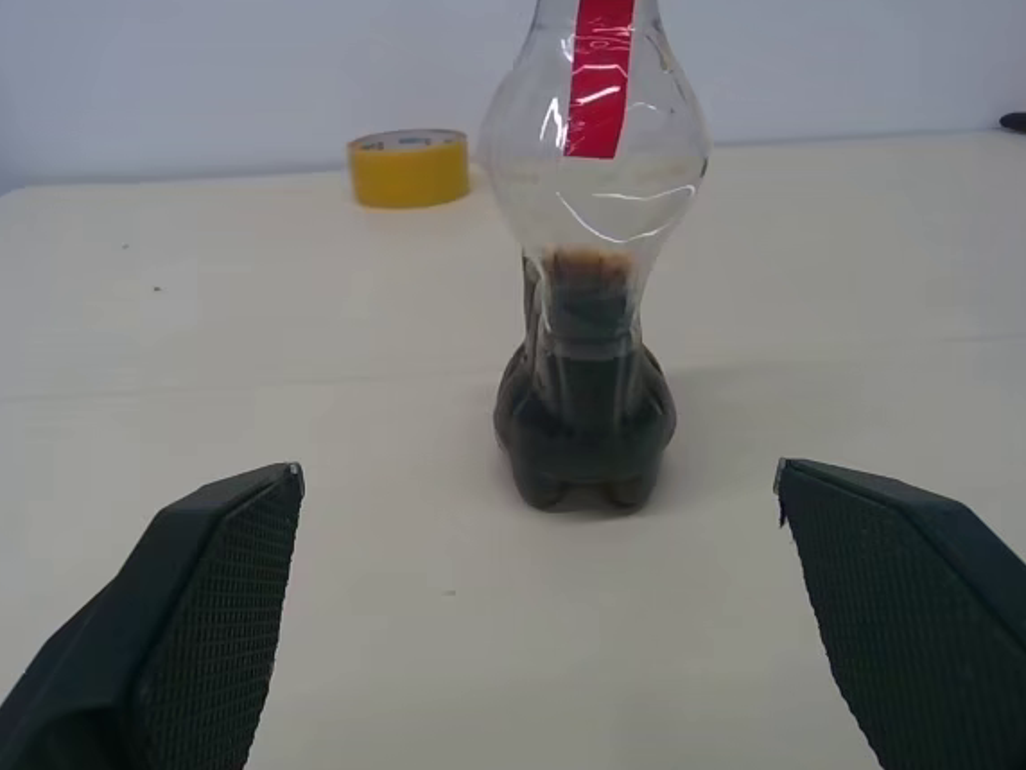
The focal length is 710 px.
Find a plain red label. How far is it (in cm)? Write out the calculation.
Position in the image: (599, 70)
Edges: (570, 68), (628, 73)
Size in the image = sqrt((628 - 570)^2 + (73 - 68)^2) = 58 px
Real size ≈ 1.2 cm
Depth = focal length * real size / size in the image = 710 * 1.2 / 58 = 14.7 cm
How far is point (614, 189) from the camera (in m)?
0.161
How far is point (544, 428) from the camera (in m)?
0.201
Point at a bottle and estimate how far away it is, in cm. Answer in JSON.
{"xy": [594, 253], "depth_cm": 17.0}
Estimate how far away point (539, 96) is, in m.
0.158
